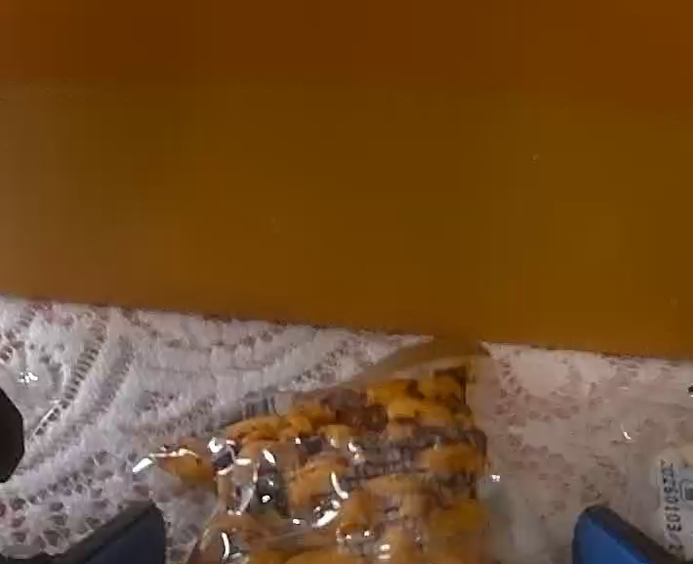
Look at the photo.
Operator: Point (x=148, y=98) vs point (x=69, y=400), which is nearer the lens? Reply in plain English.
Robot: Point (x=148, y=98) is the nearer one.
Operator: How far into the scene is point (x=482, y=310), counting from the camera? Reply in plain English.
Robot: That's 187 mm.
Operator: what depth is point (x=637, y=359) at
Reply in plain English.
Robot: That's 191 mm.
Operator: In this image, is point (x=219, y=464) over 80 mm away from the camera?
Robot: Yes
